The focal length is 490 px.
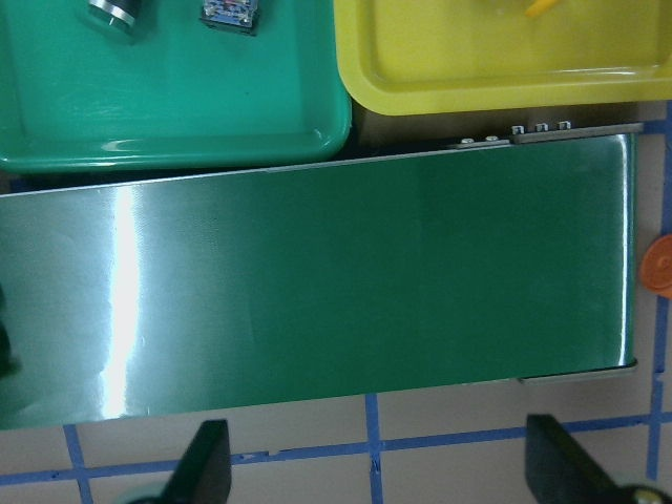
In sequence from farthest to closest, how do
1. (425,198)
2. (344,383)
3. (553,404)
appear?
1. (553,404)
2. (344,383)
3. (425,198)

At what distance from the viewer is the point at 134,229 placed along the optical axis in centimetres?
29.3

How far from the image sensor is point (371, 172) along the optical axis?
0.290 meters

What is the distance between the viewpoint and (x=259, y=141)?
33.9 cm

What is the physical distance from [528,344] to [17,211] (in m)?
0.324

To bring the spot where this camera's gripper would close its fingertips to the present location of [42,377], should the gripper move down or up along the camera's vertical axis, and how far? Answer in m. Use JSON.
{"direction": "down", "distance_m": 0.022}

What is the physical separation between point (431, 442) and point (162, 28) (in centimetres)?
37.6

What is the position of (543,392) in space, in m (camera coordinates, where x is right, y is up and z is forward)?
(0.169, -0.115, 0.402)

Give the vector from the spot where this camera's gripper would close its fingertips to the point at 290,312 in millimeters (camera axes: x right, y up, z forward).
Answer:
(-42, 20, 145)

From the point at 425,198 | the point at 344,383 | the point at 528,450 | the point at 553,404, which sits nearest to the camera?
the point at 528,450

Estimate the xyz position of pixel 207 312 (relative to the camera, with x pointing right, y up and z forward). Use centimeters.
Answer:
(-8.2, -3.8, 30.4)

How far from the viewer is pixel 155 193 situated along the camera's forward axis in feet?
0.949

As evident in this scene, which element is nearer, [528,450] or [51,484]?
[528,450]

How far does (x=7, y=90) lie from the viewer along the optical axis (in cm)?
33.1

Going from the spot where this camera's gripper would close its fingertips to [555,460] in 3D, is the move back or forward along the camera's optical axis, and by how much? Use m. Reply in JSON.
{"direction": "back", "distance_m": 0.037}

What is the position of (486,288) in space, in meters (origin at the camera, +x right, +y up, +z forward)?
(0.093, -0.023, 0.306)

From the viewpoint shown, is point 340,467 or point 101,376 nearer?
point 101,376

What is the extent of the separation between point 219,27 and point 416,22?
0.435ft

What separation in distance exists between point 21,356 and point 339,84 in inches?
10.51

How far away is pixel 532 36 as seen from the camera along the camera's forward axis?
1.113 feet

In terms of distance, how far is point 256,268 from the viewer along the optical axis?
0.984ft

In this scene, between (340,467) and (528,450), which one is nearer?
(528,450)

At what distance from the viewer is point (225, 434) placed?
0.140 metres

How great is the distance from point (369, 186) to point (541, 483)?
191 mm

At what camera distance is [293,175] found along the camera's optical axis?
0.947ft

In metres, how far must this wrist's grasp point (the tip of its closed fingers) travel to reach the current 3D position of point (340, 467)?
0.280

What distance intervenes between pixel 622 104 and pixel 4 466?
22.22 inches
